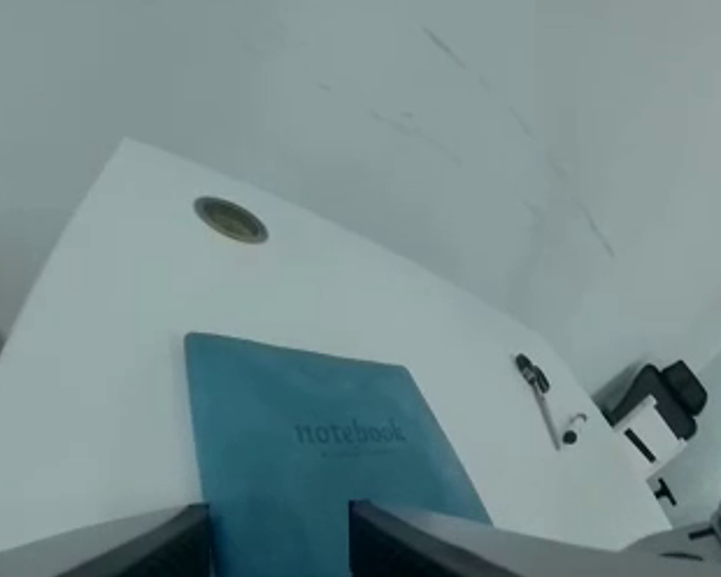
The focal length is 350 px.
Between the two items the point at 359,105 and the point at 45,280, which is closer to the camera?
the point at 45,280

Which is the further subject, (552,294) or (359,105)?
(552,294)

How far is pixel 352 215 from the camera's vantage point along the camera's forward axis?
2.186ft

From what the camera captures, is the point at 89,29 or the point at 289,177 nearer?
the point at 89,29

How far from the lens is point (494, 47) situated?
570mm

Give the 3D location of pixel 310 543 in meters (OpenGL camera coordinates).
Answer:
(-0.015, -0.094, -0.109)

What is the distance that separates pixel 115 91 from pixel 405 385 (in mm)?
531

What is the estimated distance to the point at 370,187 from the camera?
64.8cm

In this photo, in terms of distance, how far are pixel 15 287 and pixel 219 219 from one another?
1.918 feet

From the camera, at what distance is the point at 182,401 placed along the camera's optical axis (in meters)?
0.13

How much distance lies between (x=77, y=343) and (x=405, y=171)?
0.62 metres

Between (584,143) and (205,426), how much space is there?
0.96 metres

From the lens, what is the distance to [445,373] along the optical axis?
31.5 cm

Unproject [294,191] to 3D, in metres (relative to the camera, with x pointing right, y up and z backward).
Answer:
(-0.110, 0.168, -0.593)

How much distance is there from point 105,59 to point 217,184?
288 millimetres

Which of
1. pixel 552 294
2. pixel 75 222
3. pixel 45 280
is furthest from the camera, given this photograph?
pixel 552 294

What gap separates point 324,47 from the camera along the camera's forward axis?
0.48 meters

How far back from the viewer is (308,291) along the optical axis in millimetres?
274

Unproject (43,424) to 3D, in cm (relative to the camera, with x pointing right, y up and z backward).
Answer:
(-10.6, -4.5, -8.3)

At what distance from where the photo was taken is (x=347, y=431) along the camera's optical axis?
0.15 metres

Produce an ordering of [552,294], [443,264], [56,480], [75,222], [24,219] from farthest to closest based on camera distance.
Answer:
1. [552,294]
2. [443,264]
3. [24,219]
4. [75,222]
5. [56,480]

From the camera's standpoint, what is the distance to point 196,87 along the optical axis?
44.1cm

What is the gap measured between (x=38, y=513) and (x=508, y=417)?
0.36 metres
